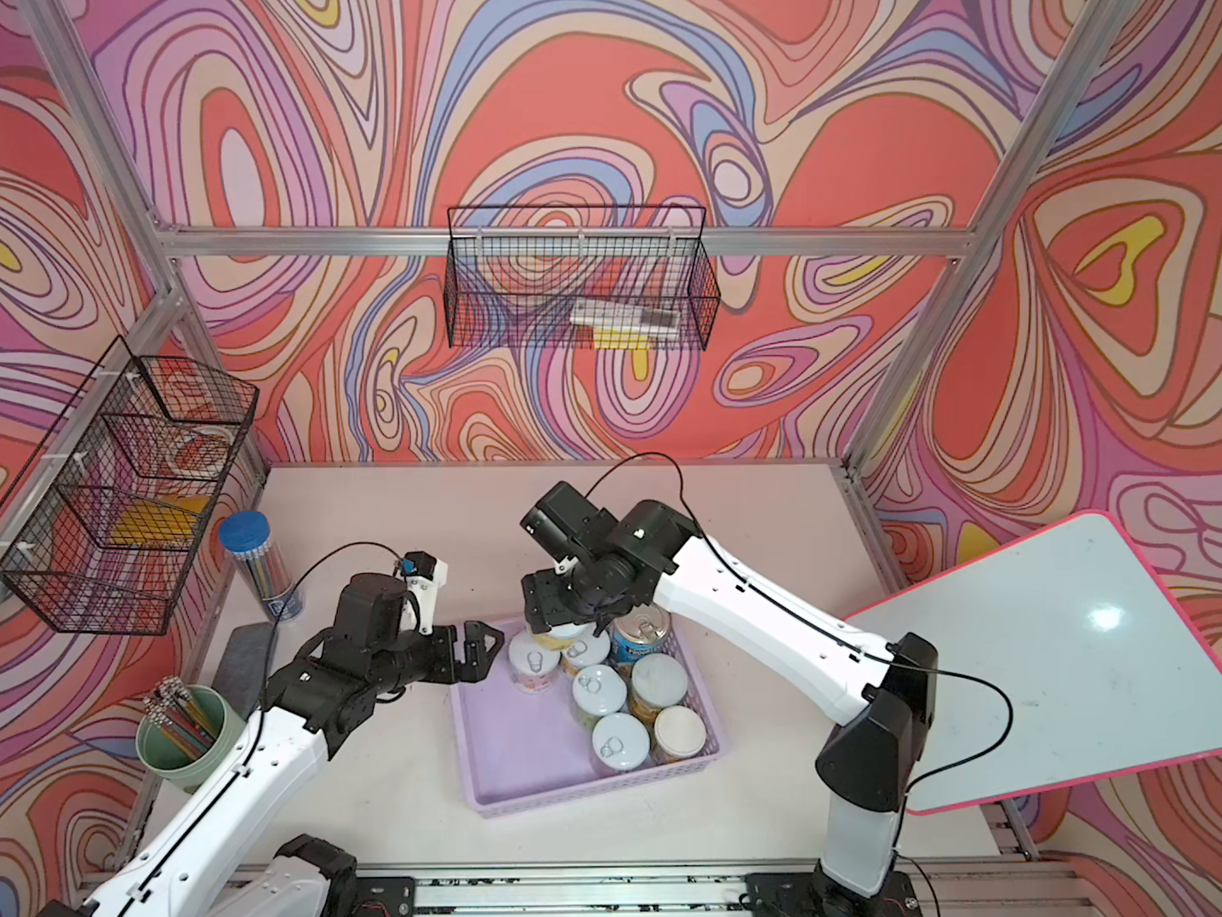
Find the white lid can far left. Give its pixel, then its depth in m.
(600, 689), 0.873 m
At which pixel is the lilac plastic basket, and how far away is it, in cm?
(532, 751), 87.4 cm
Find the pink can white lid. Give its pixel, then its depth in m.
(619, 741), 0.827 m
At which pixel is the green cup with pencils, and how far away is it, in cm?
(172, 704), 74.0 cm
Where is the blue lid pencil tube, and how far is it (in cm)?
(248, 535), 86.7 cm
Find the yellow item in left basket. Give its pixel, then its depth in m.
(172, 521), 0.728 m
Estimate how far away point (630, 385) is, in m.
1.141
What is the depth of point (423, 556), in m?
0.710
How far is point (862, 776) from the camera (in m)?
0.481
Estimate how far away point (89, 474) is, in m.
0.739
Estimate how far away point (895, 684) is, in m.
0.511
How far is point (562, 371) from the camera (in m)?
1.117
